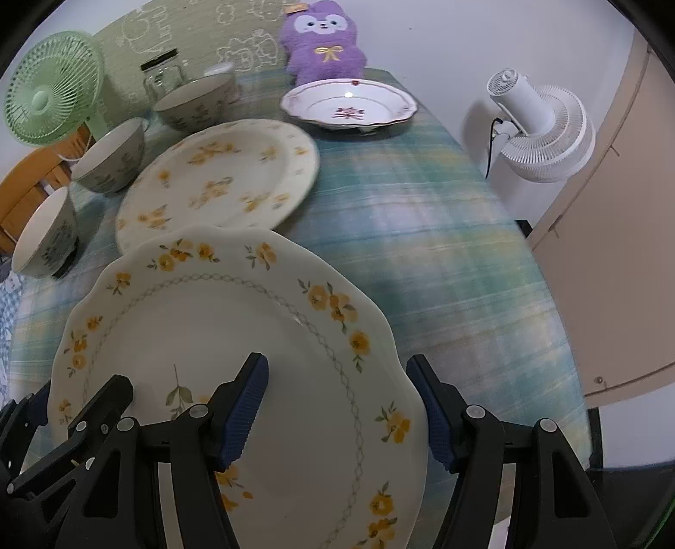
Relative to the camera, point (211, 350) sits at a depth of 0.122 meters.
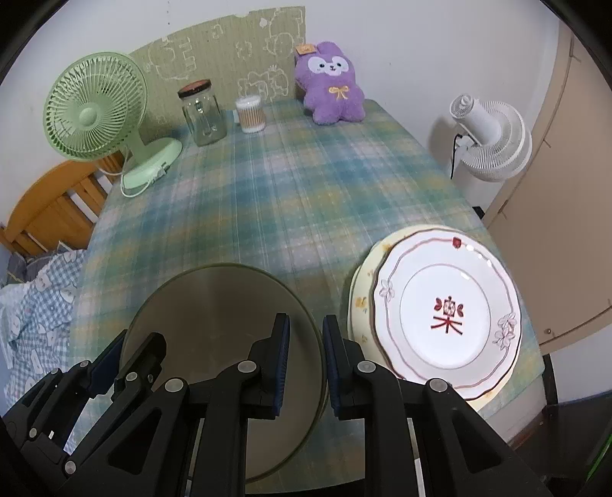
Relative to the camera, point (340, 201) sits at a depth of 0.324 meters.
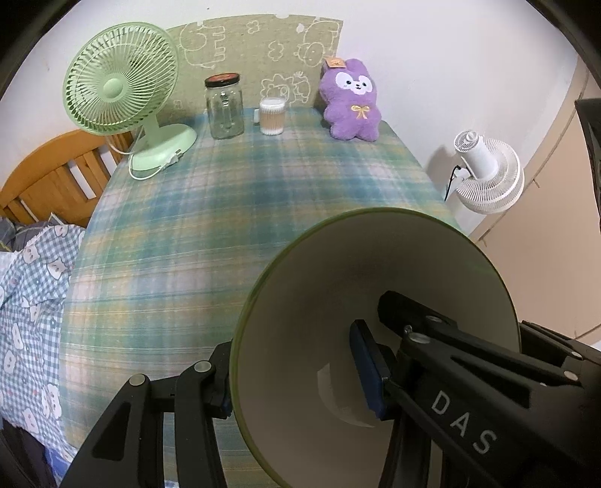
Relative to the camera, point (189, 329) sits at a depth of 0.238 meters.
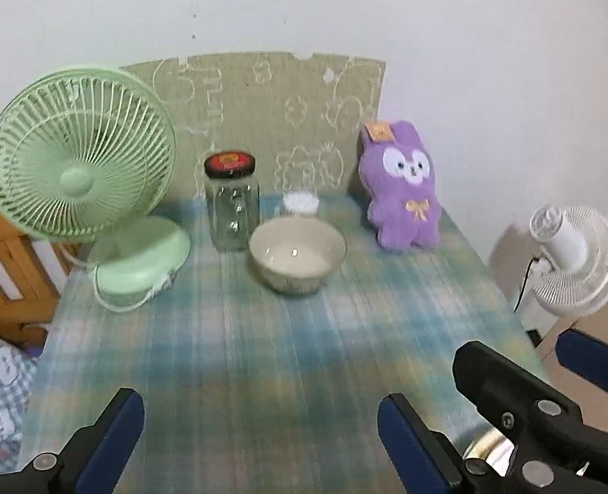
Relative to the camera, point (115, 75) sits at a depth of 0.253 meters.
